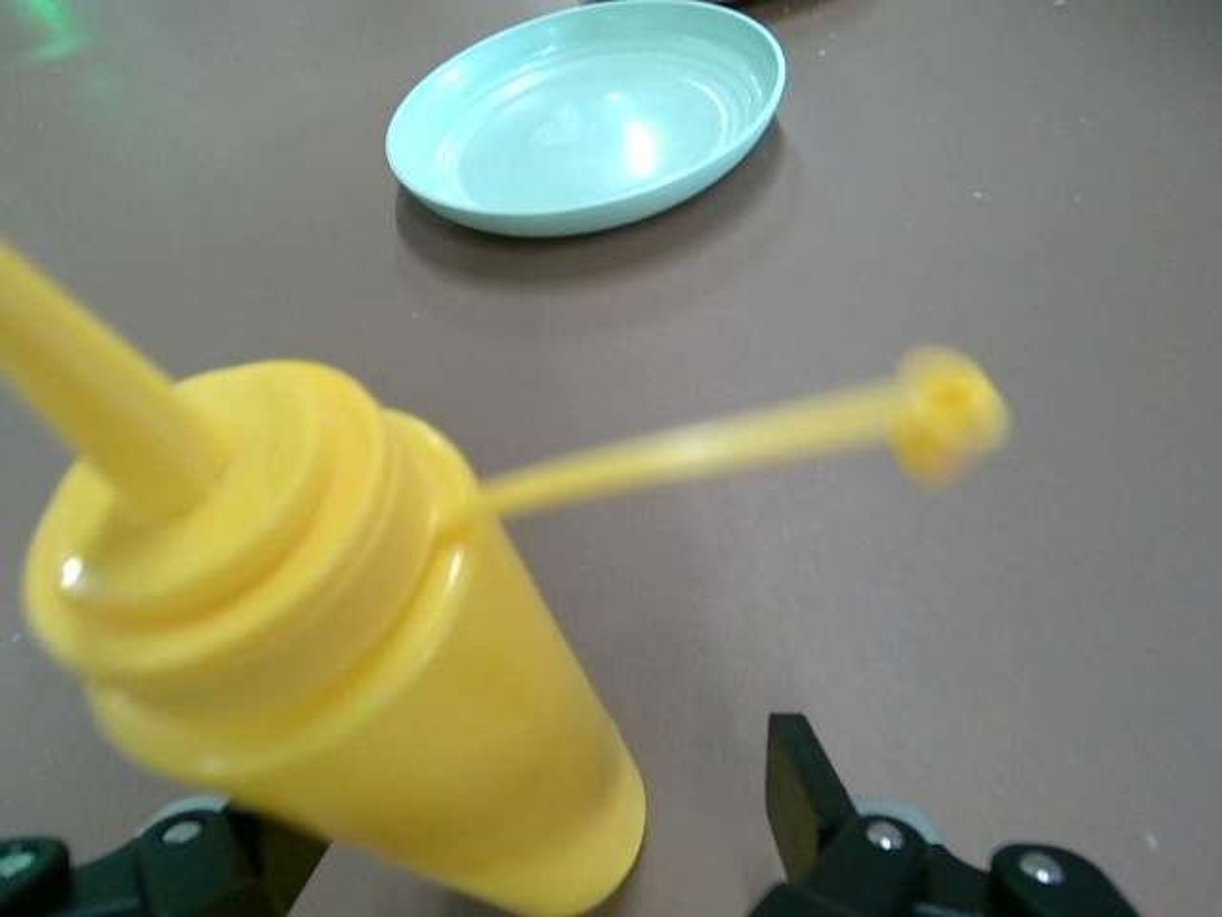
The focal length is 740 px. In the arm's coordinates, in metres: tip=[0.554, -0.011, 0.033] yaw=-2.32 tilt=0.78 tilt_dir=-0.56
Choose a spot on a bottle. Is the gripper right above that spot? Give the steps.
Bottle: at (342, 650)
Going straight down, the gripper lands at: (566, 730)
Gap right in the picture ≈ 0.004 m
Gap up in the picture ≈ -0.023 m (as if seen from straight overhead; perspective puts the point's pixel above the landing spot)
Picture right, in the arm's axes = (cos(yaw), sin(yaw)) = (cos(-2.32), sin(-2.32)) = (-0.681, -0.732)
Picture up, in the arm's axes = (-sin(yaw), cos(yaw)) = (0.732, -0.681)
Move = gap right × picture right + gap up × picture up = 0.004 × (-0.681, -0.732) + (-0.023) × (0.732, -0.681) = (-0.020, 0.013) m
Target = tip + move = (0.554, -0.011) + (-0.020, 0.013) = (0.534, 0.002) m
Distance to move = √((-0.020)² + 0.013²) = 0.024 m
Lined up (within 0.02 m)? 0.024 ≥ 0.02, so no
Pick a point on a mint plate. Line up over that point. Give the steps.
Mint plate: at (590, 115)
Going straight down, the gripper lands at: (566, 730)
Gap right in the picture ≈ -0.003 m
Gap up in the picture ≈ 0.325 m
Picture right, in the arm's axes = (cos(yaw), sin(yaw)) = (cos(-2.32), sin(-2.32)) = (-0.681, -0.732)
Picture up, in the arm's axes = (-sin(yaw), cos(yaw)) = (0.732, -0.681)
Move = gap right × picture right + gap up × picture up = -0.003 × (-0.681, -0.732) + 0.325 × (0.732, -0.681) = (0.240, -0.219) m
Target = tip + move = (0.554, -0.011) + (0.240, -0.219) = (0.794, -0.230) m
Distance to move = √(0.240² + (-0.219)²) = 0.325 m
Lined up before the move (within 0.02 m)? 0.325 ≥ 0.02, so no
